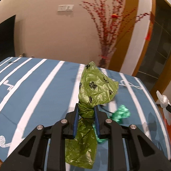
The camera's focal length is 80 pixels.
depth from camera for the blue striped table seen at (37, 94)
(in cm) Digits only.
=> 24.9
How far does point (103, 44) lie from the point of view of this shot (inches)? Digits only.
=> 19.4
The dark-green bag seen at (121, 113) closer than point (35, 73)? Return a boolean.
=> true
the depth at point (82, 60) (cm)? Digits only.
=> 92.3
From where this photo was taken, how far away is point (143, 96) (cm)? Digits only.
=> 35.3
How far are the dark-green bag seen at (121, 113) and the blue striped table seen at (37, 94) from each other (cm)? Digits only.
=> 28.4
